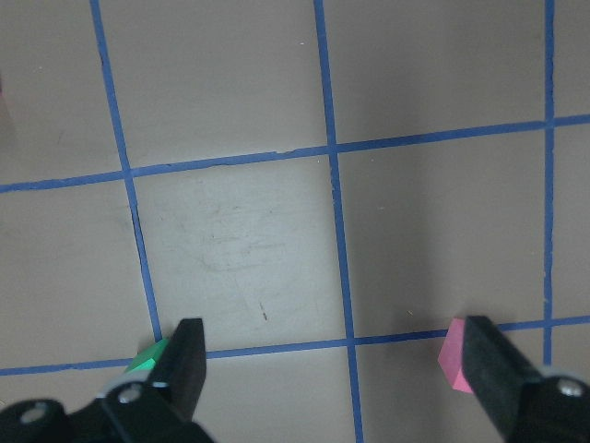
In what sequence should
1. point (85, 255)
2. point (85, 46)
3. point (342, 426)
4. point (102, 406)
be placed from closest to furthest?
point (102, 406)
point (85, 46)
point (85, 255)
point (342, 426)

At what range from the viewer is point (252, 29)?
1.516 ft

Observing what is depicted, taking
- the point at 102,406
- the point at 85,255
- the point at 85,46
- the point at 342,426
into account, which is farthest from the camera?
the point at 342,426

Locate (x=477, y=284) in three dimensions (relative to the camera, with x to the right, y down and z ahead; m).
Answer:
(0.210, 0.078, 0.516)

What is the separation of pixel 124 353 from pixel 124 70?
0.345 metres

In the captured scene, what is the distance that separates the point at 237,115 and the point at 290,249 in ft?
0.543

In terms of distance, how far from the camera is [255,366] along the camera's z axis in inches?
21.55

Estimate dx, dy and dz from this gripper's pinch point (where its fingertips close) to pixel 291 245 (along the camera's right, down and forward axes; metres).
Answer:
(-0.024, -0.009, 0.353)

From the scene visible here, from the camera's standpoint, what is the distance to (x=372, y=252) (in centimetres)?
51.1

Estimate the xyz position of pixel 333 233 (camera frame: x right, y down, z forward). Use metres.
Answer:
(0.036, 0.017, 0.508)

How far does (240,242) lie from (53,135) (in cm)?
24.6

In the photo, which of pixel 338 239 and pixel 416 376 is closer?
pixel 338 239

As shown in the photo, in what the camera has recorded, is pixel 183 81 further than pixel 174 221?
No

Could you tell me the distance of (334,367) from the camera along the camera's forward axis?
1.786ft

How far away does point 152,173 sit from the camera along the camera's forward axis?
1.636ft

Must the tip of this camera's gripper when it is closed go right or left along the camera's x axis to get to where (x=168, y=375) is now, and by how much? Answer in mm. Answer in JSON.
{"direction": "left", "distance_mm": 46}

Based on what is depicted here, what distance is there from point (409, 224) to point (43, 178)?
0.431m

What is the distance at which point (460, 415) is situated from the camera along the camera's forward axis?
55.3cm

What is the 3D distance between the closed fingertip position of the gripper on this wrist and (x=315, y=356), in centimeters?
40.5

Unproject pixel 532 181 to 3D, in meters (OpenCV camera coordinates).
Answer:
(0.260, -0.044, 0.488)

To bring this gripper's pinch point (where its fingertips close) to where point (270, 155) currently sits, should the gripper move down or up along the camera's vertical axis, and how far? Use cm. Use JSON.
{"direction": "up", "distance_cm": 11.2}

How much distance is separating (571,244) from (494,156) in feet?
0.462

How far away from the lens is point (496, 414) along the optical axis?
118 millimetres

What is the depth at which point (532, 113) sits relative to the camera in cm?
47.2

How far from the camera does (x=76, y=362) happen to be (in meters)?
0.553

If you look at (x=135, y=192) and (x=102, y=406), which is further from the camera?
(x=135, y=192)

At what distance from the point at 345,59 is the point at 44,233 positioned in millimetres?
407
